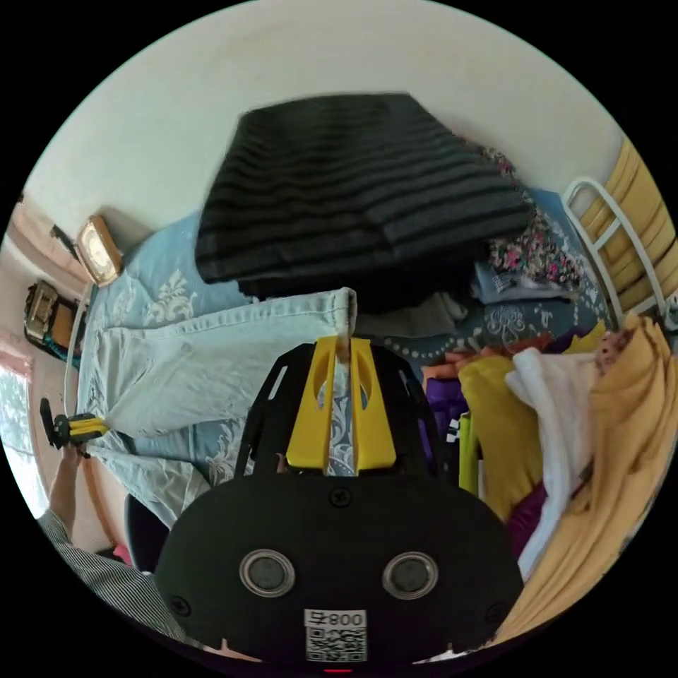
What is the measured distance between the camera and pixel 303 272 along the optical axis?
0.171 metres

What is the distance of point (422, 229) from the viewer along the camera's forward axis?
0.156 metres

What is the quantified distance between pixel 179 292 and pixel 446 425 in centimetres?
58.9

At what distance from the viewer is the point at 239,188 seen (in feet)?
0.451

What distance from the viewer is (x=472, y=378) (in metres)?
0.168

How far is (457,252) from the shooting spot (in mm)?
181

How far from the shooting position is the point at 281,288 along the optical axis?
205 millimetres

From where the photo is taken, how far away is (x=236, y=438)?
27.9cm

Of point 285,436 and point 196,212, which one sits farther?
point 196,212

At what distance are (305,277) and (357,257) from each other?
5.2cm

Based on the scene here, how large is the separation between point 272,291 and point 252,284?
2.4cm

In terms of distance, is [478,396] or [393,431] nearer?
[393,431]

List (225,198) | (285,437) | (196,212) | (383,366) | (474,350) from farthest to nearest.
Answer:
1. (196,212)
2. (474,350)
3. (225,198)
4. (383,366)
5. (285,437)

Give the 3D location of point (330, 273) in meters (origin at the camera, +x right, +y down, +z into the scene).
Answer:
(-0.011, -0.067, 0.179)

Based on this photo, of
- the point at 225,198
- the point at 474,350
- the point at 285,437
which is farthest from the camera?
the point at 474,350

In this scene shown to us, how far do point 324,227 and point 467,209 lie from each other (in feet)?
0.455

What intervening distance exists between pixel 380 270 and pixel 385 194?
0.259ft

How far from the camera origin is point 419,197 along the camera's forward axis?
0.151m

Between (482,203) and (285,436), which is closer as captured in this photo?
(285,436)

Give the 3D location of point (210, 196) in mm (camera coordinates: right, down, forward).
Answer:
(-121, -136, 127)

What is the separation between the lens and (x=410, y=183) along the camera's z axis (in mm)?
153

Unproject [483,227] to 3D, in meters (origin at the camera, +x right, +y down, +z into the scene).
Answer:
(0.135, -0.113, 0.142)

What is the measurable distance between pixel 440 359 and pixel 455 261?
141mm
